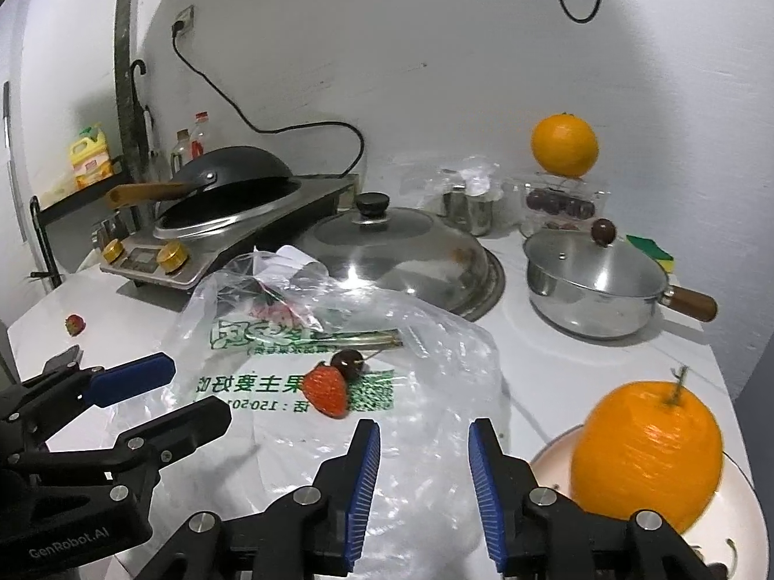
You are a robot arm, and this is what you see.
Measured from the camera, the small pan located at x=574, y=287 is 11.9 inches away.
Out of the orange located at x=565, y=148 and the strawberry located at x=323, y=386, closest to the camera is the strawberry.
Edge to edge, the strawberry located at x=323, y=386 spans 1.6 inches.
